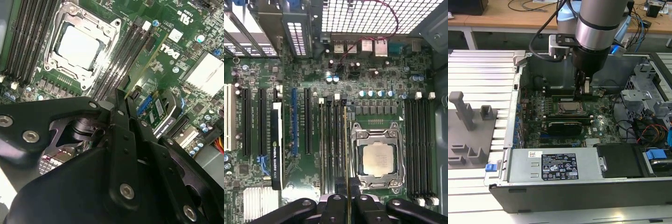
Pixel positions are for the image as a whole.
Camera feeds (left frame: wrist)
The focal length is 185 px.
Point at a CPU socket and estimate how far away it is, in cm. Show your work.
Pixel: (79, 46)
Edges: (70, 76), (91, 13)
Size in the image = sqrt((91 - 70)^2 + (76 - 13)^2) = 66 px
Real size ≈ 8.3 cm
Distance from the camera = focal length * real size / size in the image = 185 * 8.3 / 66 = 23.3 cm
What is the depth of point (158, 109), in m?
0.213
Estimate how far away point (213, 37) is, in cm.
21.3
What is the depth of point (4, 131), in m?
0.067
